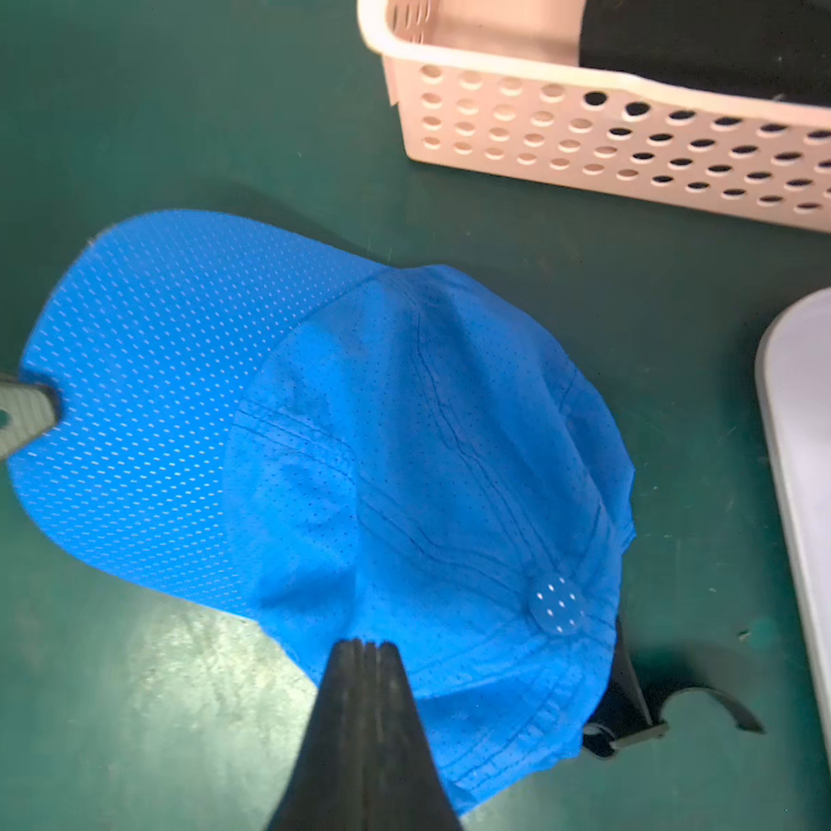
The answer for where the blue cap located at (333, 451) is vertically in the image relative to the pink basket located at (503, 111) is down.
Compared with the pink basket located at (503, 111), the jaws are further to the left in the image.
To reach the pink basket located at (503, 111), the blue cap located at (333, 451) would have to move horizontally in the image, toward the right.
